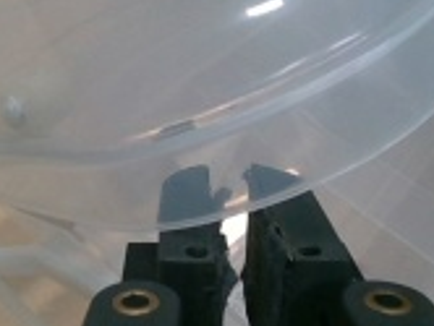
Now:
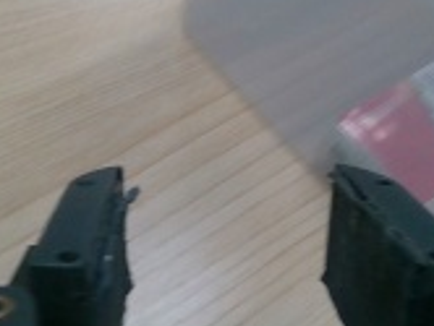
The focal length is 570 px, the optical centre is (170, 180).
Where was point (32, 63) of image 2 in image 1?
out of view
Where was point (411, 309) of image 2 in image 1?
on the gripper
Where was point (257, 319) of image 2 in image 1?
out of view
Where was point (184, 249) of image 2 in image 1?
out of view
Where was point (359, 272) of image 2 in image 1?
on the gripper
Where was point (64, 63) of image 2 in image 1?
out of view
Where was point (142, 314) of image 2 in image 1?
out of view
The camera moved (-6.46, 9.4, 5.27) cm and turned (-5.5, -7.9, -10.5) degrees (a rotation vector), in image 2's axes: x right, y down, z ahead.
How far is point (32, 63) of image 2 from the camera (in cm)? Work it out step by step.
Match in image 1: out of view, so can't triangulate
Depth: about 22.8 cm
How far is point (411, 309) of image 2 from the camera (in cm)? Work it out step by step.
Match in image 1: it moves with the camera, so can't triangulate
Depth: about 7.4 cm
